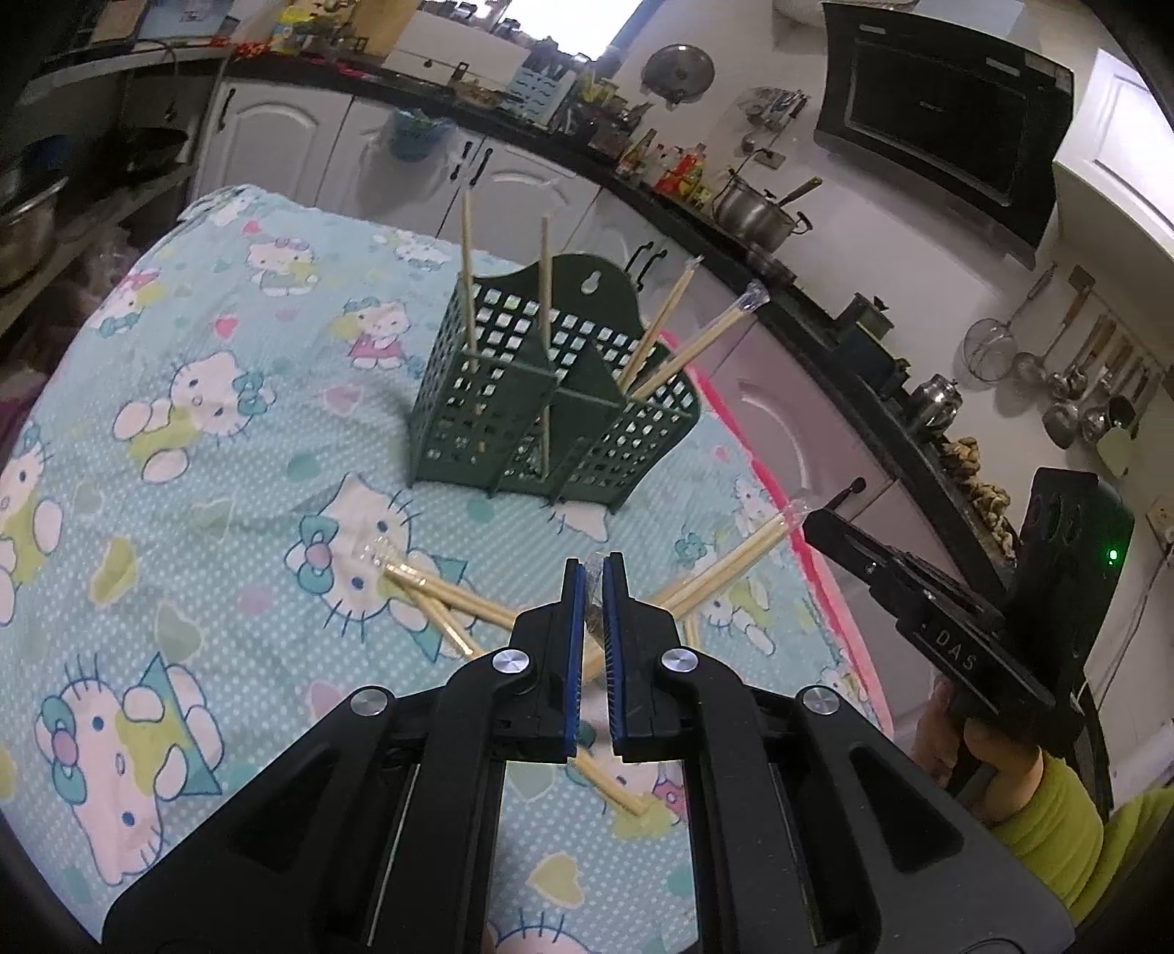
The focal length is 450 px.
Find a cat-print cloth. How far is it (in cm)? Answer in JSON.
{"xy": [210, 459], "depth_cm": 20.1}
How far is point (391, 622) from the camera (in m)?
0.211
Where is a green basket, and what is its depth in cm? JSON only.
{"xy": [478, 405], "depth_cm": 25.3}
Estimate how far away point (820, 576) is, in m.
0.485
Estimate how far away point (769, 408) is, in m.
0.725
